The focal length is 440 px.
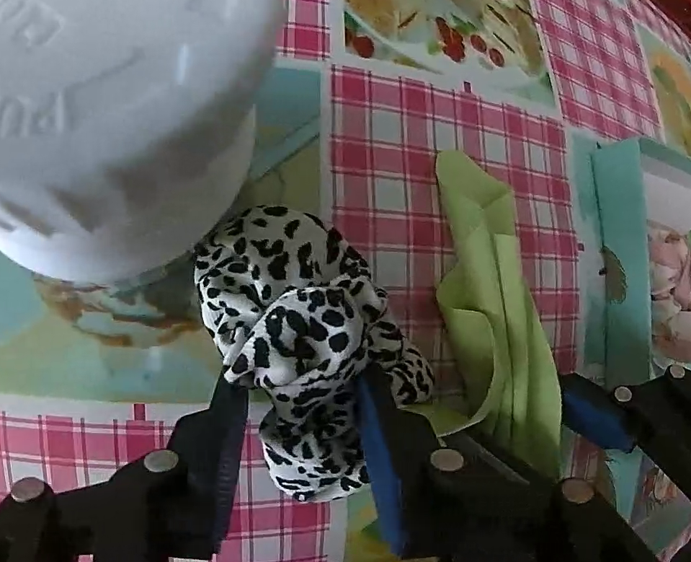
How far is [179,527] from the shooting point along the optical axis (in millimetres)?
63

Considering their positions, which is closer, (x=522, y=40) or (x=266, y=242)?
(x=266, y=242)

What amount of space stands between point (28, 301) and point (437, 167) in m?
0.13

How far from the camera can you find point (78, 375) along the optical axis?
9.5 centimetres

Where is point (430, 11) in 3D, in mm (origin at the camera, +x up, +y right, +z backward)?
(101, 35, -144)

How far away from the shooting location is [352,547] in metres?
0.12

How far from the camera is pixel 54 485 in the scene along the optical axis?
0.294 ft

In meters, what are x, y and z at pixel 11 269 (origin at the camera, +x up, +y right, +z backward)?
(0.002, -0.085, -0.090)

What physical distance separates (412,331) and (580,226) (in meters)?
0.09

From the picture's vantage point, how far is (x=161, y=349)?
0.343 feet

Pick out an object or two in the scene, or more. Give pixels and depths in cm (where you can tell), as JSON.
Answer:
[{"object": "white bottle", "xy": [69, 80]}, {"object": "leopard-print scrunchie", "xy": [307, 332], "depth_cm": 9.5}]

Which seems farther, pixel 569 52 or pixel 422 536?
pixel 569 52

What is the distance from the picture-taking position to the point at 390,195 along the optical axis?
13.1 cm

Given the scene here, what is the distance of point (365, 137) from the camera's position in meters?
0.13

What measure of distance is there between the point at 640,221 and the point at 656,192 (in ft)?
0.23

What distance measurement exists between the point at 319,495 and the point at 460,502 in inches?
2.15

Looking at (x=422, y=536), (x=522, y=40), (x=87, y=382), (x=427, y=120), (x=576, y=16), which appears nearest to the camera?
(x=422, y=536)

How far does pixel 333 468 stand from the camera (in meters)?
0.11
